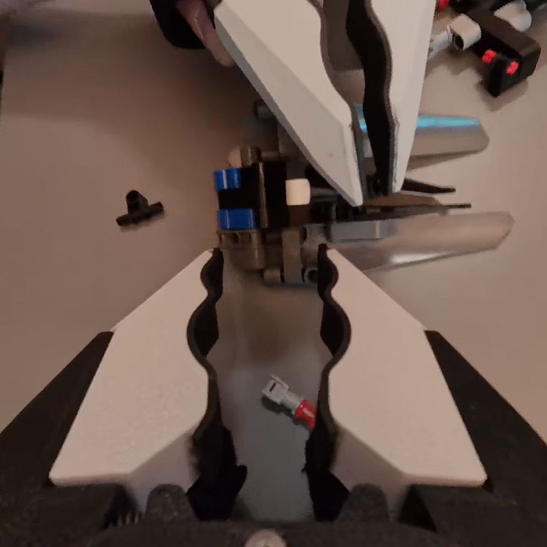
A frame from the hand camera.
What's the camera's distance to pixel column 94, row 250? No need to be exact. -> Pixel column 94, row 250 has a depth from the camera of 19 cm.
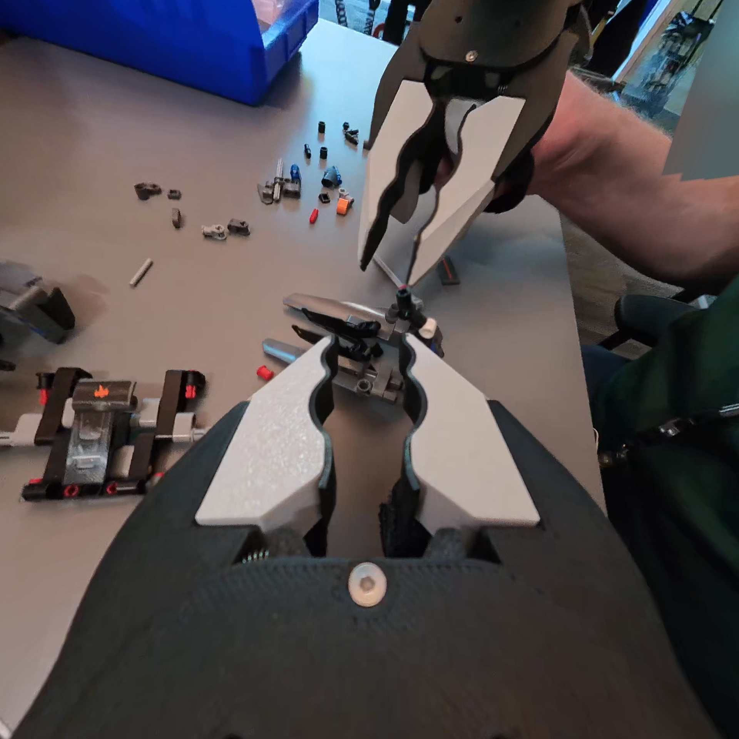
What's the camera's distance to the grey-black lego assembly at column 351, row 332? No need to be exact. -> The grey-black lego assembly at column 351, row 332 has a depth from the camera of 19 cm.
